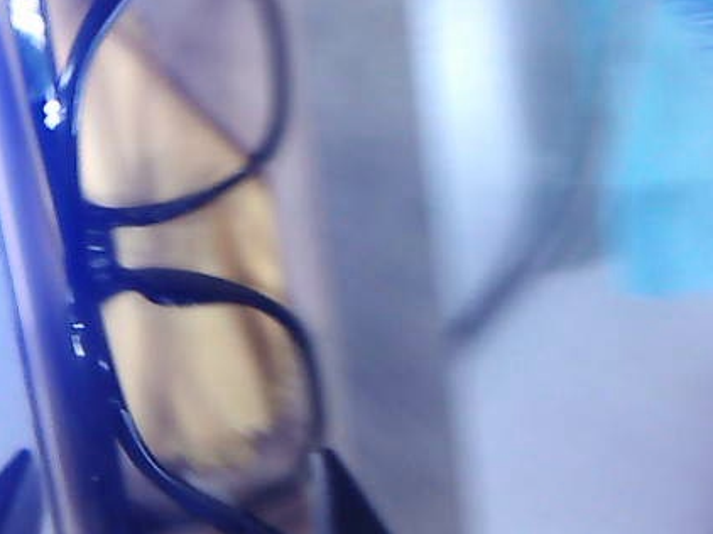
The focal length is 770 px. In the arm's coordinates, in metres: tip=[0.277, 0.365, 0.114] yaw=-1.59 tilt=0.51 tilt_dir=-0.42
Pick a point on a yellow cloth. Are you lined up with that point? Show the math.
Yellow cloth: pixel (195, 315)
Where the gripper would land: (140, 287)
Offset right in the picture ~ 0.012 m
Offset up in the picture ~ -0.007 m
Picture right, in the arm's axes = (cos(yaw), sin(yaw)) = (cos(-1.59), sin(-1.59)) = (-0.019, -1.000)
Picture up, in the arm's axes = (-sin(yaw), cos(yaw)) = (1.000, -0.019)
Move = offset right * picture right + offset up * picture up = 0.012 * (-0.019, -1.000) + (-0.007) * (1.000, -0.019) = (-0.007, -0.012) m
Target = tip + move = (0.277, 0.365) + (-0.007, -0.012) = (0.270, 0.353) m
Length of the move = sqrt((-0.007)**2 + (-0.012)**2) = 0.014 m
Lined up (within 0.02 m)? 0.014 < 0.02, so yes
